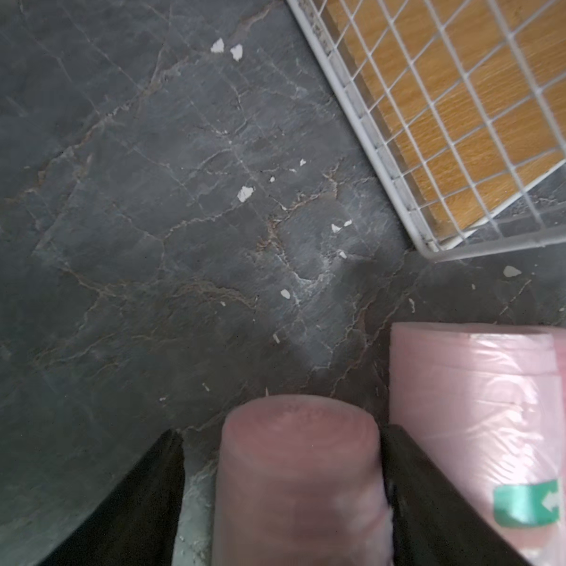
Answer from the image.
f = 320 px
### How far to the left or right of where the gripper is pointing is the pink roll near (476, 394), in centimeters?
right 5.3 centimeters

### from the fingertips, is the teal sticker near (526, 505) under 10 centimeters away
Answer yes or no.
yes

